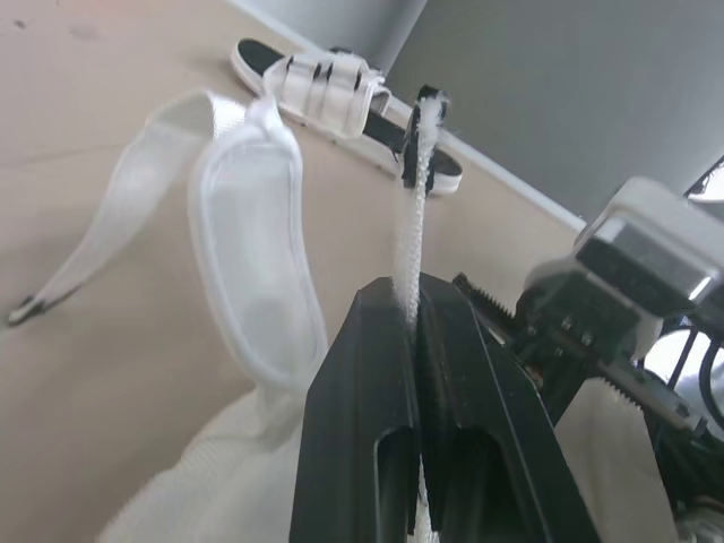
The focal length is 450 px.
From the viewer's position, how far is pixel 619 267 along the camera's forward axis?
17.6cm

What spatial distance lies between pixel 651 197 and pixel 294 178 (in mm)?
138

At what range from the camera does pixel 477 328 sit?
0.07 m

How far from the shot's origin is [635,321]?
0.18 meters

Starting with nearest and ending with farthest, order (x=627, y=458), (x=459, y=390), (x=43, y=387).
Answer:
(x=459, y=390), (x=43, y=387), (x=627, y=458)

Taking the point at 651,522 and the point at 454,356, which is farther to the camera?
the point at 651,522

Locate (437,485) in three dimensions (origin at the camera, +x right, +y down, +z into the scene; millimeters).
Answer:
(10, 30, 62)

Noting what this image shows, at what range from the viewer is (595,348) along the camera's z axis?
184 millimetres

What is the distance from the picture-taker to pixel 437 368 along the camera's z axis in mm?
64

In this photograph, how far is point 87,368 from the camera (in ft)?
0.47

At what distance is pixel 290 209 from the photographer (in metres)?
0.15

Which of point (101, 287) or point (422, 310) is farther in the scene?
point (101, 287)

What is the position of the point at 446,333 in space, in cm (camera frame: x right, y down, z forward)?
(1.2, 0.9, 6.8)

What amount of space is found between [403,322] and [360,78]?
0.38 metres

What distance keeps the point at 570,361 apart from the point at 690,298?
5.0cm

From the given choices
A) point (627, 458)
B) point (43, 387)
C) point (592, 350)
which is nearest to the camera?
point (43, 387)

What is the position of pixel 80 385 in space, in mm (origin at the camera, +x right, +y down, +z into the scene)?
(-90, 36, 140)

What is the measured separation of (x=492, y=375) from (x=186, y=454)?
0.341 feet

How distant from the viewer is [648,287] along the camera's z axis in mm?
173

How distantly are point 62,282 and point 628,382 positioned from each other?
226 mm

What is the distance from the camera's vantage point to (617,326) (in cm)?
18.3
